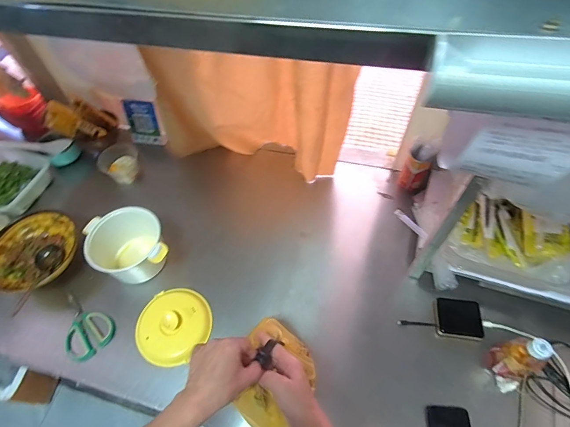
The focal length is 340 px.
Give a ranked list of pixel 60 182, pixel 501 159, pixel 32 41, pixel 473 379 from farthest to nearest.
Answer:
pixel 60 182 → pixel 32 41 → pixel 473 379 → pixel 501 159

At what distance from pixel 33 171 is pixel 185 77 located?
0.662m

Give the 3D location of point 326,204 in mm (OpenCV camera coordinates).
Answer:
(118, -26, 1014)

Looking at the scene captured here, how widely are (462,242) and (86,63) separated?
114.2 cm

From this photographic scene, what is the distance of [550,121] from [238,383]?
0.458m

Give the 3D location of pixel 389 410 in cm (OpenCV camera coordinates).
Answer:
(22.6, 43.3, 76.5)

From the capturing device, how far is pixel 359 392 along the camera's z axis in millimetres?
854

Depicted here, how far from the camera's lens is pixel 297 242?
0.892 m

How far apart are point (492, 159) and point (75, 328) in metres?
0.907

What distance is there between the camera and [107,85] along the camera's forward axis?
108.5cm

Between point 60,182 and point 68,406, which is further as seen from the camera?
point 68,406

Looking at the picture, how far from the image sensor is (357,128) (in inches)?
45.98

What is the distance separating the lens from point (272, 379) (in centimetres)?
50.9

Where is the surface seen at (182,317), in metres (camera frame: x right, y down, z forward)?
(-0.235, 0.238, 0.768)

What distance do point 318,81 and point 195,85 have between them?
0.302m

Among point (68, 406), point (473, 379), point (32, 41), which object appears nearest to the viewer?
point (473, 379)

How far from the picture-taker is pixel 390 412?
75.9 centimetres

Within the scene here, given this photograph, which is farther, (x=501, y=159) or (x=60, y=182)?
(x=60, y=182)

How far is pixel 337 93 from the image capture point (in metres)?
0.801

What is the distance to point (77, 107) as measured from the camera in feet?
3.332

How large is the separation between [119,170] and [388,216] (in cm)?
80.3

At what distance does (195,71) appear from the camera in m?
0.773

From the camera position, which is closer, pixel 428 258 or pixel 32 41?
pixel 428 258
